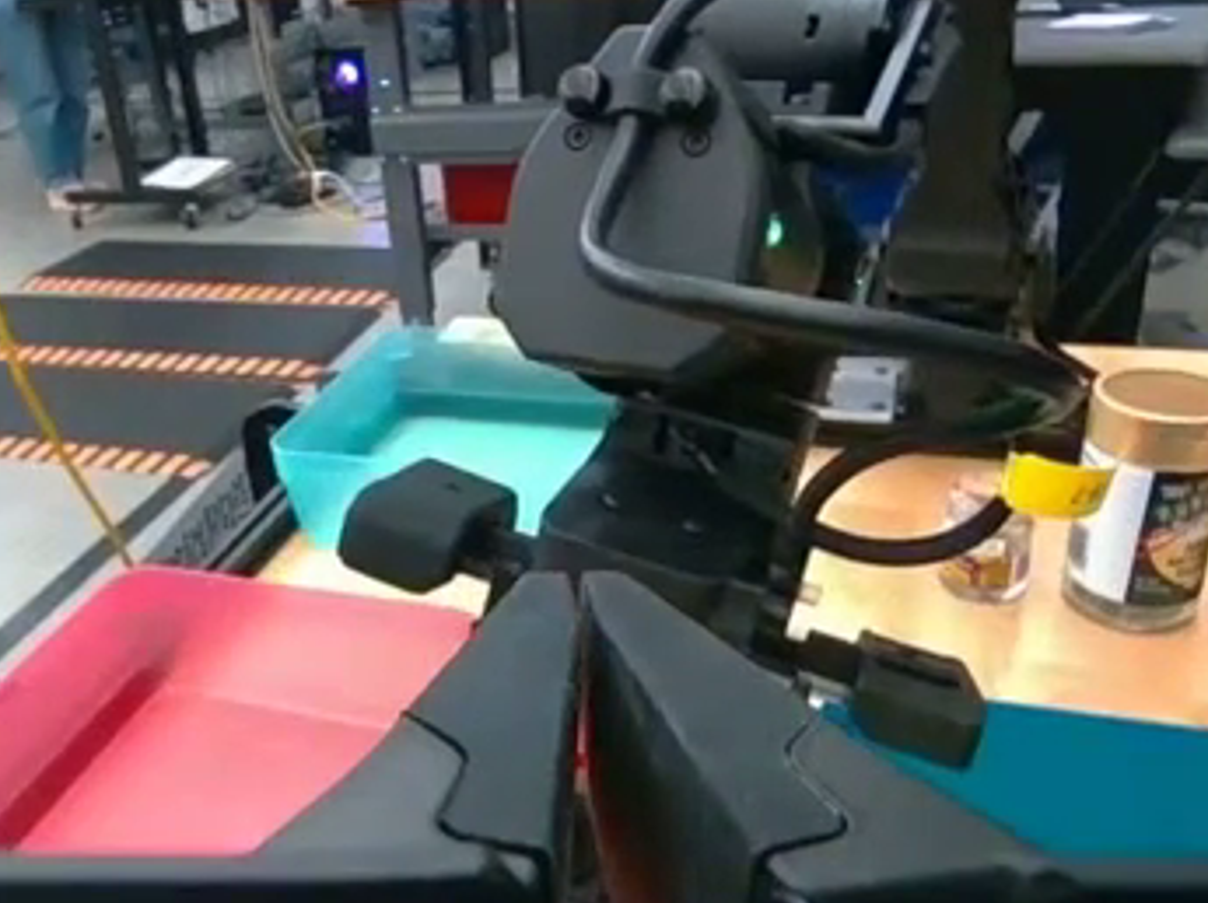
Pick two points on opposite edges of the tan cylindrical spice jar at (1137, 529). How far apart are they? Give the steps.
Physical size ≈ 12.0 cm
Endpoints: (1113, 626), (1177, 371)
Apparent size = √((1177 − 1113)² + (626 − 371)²) = 263 px
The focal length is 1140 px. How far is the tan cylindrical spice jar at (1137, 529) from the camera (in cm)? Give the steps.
Depth = focal length × physical size ÷ apparent size = 1140 × 12.0 ÷ 263 = 52.0 cm
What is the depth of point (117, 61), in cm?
454.9
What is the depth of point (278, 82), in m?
4.892
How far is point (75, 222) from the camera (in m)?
4.675
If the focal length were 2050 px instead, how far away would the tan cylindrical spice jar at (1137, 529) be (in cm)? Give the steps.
Depth = focal length × physical size ÷ apparent size = 2050 × 12.0 ÷ 263 = 93.5 cm
